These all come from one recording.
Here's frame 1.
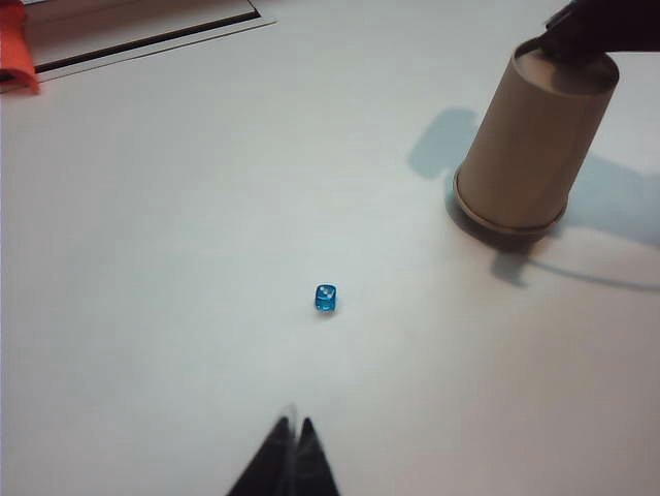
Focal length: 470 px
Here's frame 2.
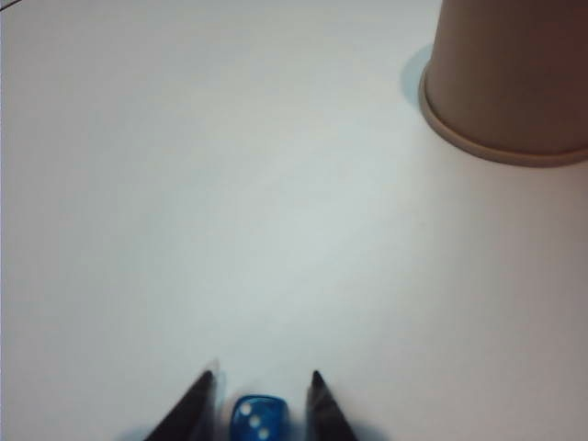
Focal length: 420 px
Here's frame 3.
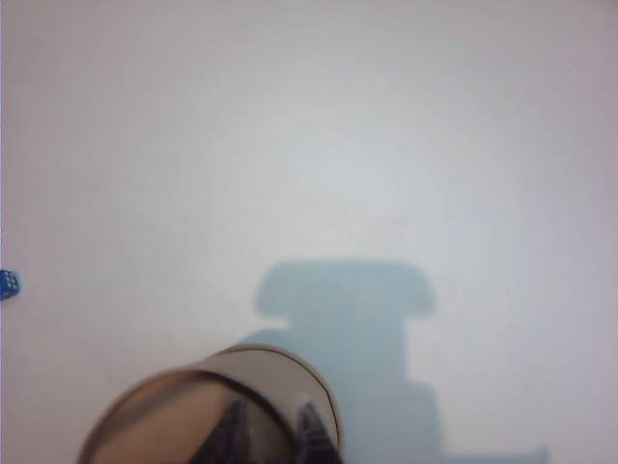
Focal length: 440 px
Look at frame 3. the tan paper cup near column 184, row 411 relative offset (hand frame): left 2 cm / down 1 cm / forward 0 cm
